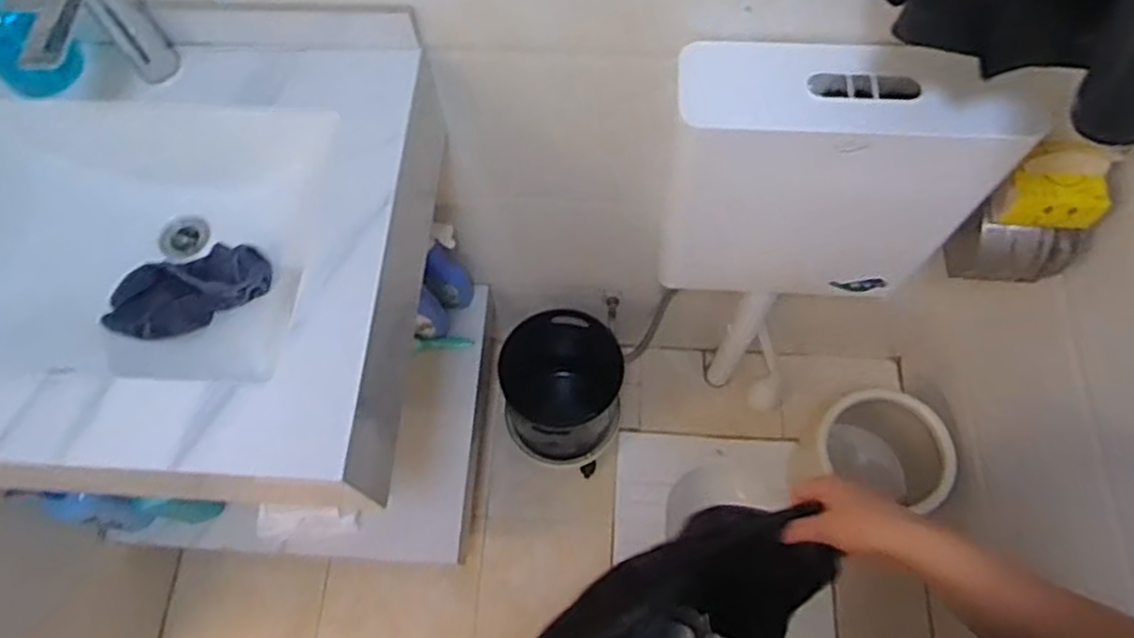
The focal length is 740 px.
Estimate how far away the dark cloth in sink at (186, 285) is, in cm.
79.2
